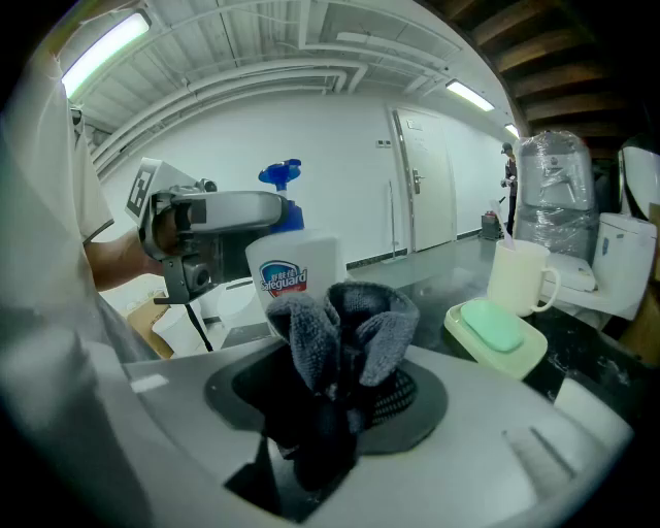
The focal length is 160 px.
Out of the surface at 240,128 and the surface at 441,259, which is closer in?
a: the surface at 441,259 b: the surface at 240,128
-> b
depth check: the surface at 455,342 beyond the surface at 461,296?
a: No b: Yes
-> a
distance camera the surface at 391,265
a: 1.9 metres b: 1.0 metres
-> a
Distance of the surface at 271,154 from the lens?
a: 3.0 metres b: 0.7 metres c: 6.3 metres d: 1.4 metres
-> d
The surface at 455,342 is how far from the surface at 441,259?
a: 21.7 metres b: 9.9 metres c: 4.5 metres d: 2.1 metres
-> d
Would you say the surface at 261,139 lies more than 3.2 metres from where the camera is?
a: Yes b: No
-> b
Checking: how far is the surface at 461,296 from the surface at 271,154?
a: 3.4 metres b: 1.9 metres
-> b
